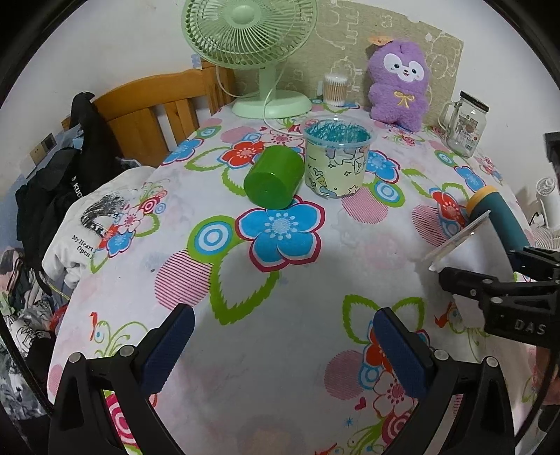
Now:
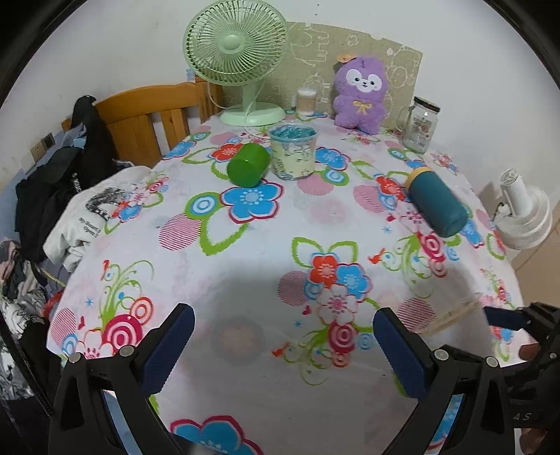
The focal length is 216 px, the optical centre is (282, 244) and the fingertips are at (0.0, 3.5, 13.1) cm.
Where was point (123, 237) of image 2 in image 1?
[111, 281]
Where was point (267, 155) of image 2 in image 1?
[301, 163]
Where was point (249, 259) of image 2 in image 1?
[282, 333]
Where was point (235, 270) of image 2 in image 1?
[262, 351]
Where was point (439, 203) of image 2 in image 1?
[508, 235]
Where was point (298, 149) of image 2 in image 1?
[348, 159]
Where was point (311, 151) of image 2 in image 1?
[364, 161]
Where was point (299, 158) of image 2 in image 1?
[347, 171]
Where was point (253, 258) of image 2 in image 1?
[288, 331]
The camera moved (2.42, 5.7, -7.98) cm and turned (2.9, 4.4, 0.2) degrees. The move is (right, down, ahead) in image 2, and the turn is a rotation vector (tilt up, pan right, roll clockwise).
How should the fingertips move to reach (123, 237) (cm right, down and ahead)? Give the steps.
In image 1: (111, 281)
Lens distortion: too large to triangulate
Depth ≈ 23.4 cm
Right of the camera ≈ -21.5 cm
Down from the camera ≈ -0.9 cm
Offset = (right, down, depth) − fingertips = (-21.5, -0.9, 23.4) − (0.0, 3.5, 13.1) = (-21.5, -4.4, 10.3) cm
Would closing now pinch that exact spot? no
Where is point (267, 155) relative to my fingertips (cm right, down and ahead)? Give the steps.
In image 1: (301, 163)
Lens distortion: too large to triangulate
Depth ≈ 29.3 cm
Right of the camera ≈ -2.1 cm
Down from the camera ≈ -12.8 cm
Offset = (right, down, depth) − fingertips = (-2.1, -12.8, 29.3) − (0.0, 3.5, 13.1) = (-2.1, -16.3, 16.2) cm
Would closing now pinch that exact spot? no
